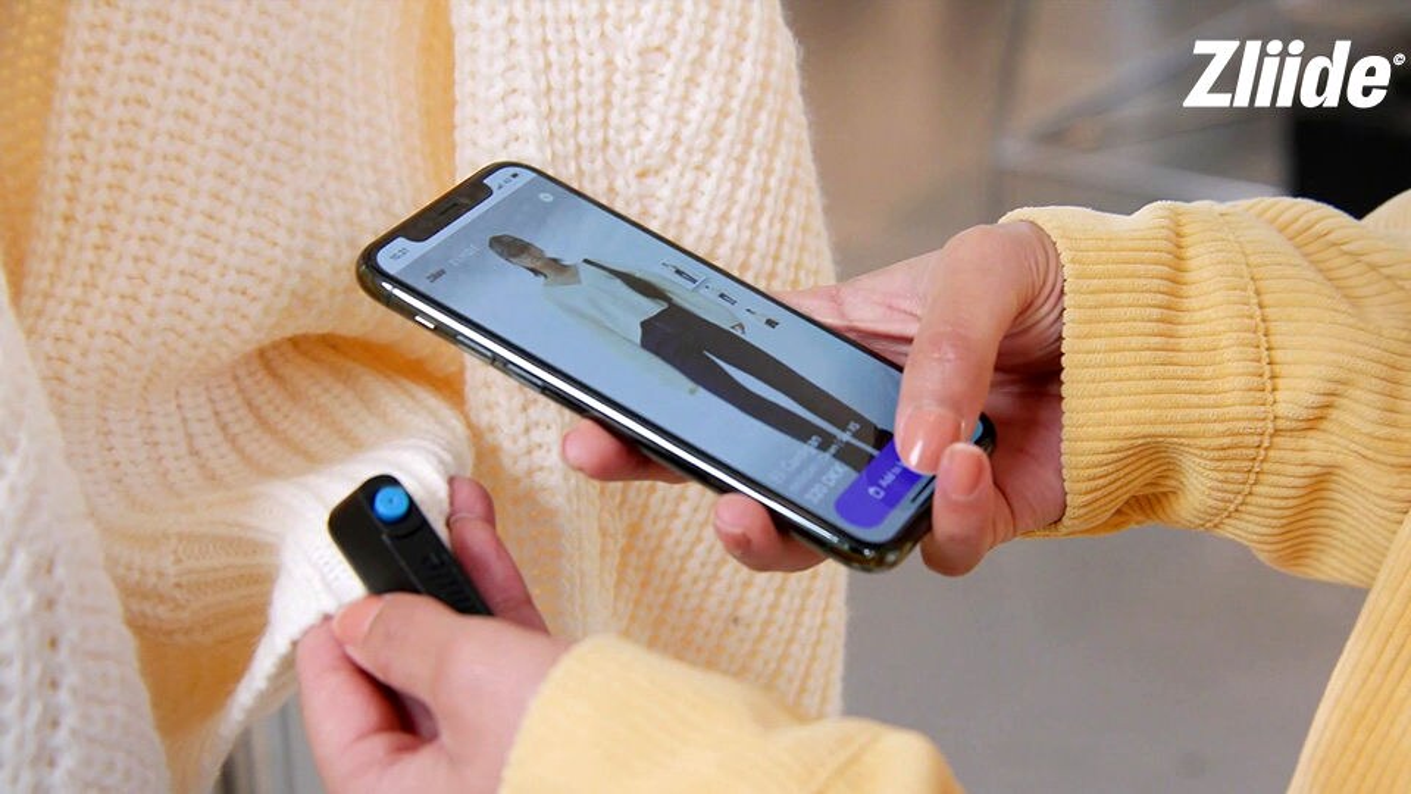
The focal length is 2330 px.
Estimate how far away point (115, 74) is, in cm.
48.1
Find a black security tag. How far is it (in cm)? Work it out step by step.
Position in the image: (399, 547)
Edge pixels: (343, 500), (490, 613)
Apparent size = √((490 - 343)² + (613 - 500)²) = 185 px
Real size ≈ 3.9 cm
Depth = focal length × real size / apparent size = 2330 × 3.9 / 185 = 49.1 cm
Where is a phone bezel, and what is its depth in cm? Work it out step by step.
Position in the image: (626, 416)
Edge pixels: (375, 240), (913, 544)
Apparent size = √((913 - 375)² + (544 - 240)²) = 618 px
Real size ≈ 13.9 cm
Depth = focal length × real size / apparent size = 2330 × 13.9 / 618 = 52.4 cm
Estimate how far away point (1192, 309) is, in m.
0.576
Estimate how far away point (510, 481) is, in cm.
55.1
